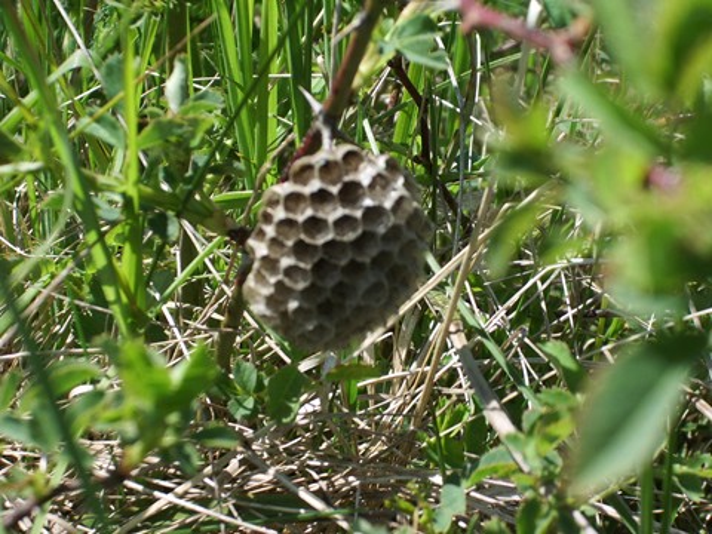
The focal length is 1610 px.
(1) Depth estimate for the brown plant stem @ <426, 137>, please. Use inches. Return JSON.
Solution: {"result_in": 14.3}
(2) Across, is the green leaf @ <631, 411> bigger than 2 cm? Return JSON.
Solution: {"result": false}
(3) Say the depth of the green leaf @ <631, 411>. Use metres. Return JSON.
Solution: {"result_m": 0.185}
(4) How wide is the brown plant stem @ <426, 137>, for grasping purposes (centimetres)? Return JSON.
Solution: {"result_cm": 0.2}
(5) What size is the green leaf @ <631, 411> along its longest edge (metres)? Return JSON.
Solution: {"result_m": 0.022}
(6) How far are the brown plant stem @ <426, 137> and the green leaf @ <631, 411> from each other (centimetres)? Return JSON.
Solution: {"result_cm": 18.5}
